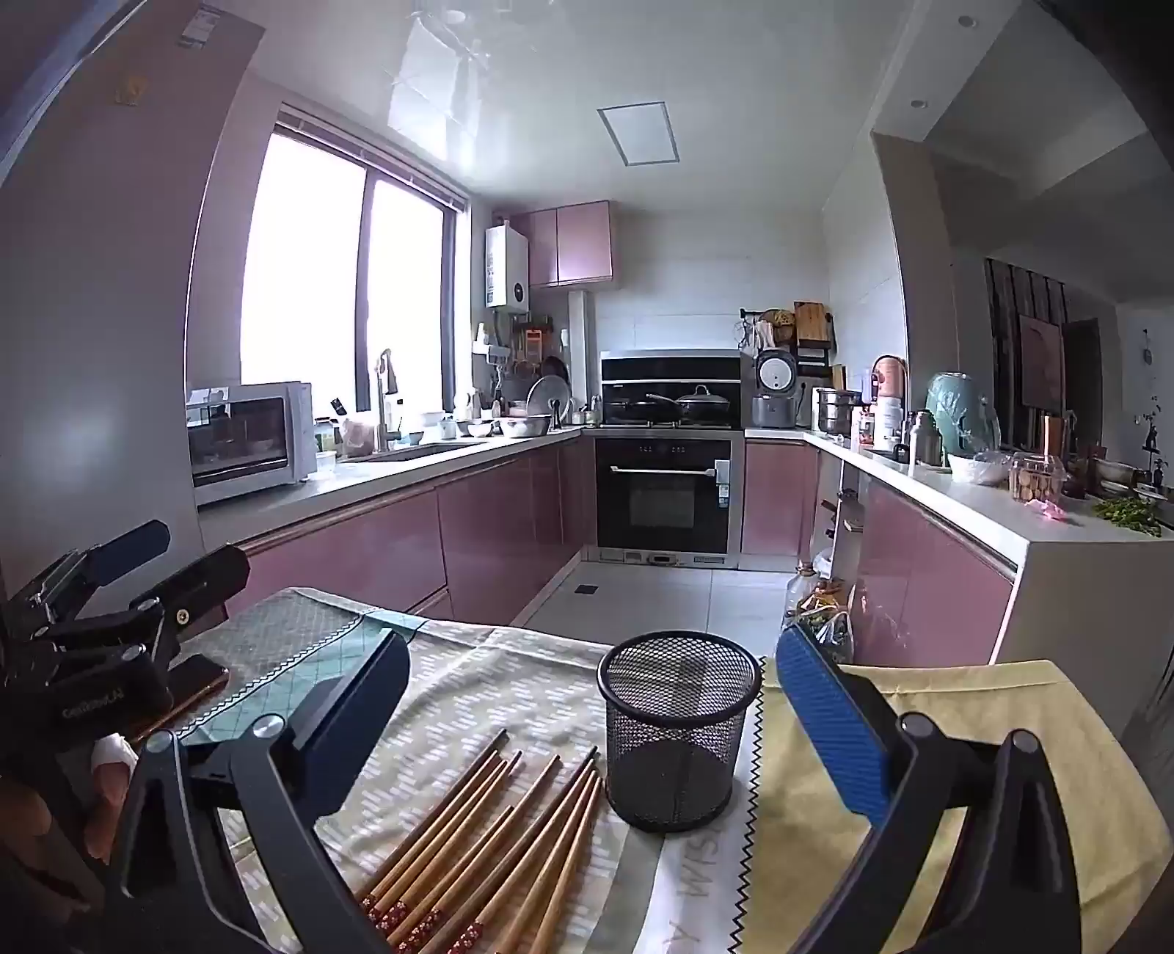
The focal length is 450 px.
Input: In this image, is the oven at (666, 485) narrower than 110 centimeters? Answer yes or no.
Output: yes
